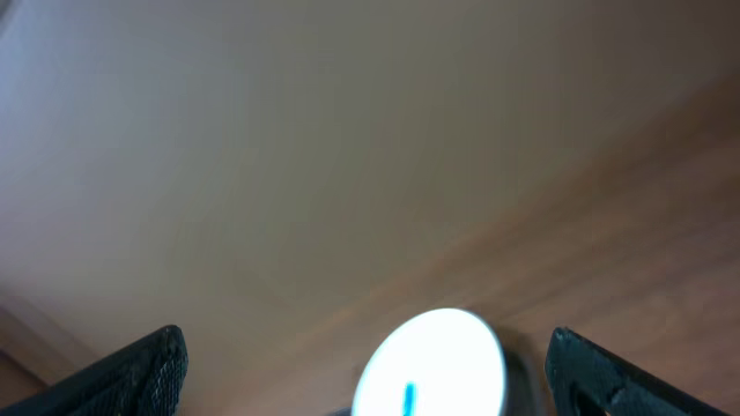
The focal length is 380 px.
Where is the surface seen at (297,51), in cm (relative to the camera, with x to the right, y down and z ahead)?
(-10.2, -23.0, 55.3)

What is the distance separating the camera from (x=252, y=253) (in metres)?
0.719

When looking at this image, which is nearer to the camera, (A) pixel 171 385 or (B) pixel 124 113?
(A) pixel 171 385

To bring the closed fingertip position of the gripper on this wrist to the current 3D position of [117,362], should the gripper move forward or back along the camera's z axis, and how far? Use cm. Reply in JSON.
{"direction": "back", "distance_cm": 2.4}

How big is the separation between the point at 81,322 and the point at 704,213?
44.95 inches

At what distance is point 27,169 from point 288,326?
58.1 cm

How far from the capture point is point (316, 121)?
1.950ft

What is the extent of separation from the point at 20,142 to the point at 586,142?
38.14 inches

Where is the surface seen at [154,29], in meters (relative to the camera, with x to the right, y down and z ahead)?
(-0.323, -0.270, 0.566)

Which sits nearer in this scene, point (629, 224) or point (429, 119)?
point (629, 224)

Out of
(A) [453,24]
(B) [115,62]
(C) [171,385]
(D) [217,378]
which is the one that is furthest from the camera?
(D) [217,378]

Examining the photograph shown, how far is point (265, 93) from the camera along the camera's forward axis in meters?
0.586

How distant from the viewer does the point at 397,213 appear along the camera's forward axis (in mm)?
645

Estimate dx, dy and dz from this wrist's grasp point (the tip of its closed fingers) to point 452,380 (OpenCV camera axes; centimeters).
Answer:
(8.9, 14.6, 29.2)

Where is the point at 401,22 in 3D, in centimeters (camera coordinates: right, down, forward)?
(4.9, -25.7, 52.0)

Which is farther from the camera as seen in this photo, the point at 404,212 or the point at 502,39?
the point at 404,212

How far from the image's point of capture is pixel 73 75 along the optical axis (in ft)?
2.009

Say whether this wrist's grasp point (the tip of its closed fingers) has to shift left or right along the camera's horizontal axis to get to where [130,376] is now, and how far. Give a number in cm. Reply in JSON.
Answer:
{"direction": "left", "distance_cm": 4.6}

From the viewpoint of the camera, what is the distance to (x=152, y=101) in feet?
2.013

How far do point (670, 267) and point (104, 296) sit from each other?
3.245ft

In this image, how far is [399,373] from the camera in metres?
0.437

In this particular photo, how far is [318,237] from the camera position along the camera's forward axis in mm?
684

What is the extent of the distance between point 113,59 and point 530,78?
25.25 inches

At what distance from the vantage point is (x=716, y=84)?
1.610ft

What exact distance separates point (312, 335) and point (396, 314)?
0.743 feet

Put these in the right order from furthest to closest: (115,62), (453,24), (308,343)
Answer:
1. (308,343)
2. (115,62)
3. (453,24)

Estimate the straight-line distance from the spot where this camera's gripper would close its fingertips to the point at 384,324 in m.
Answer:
0.519
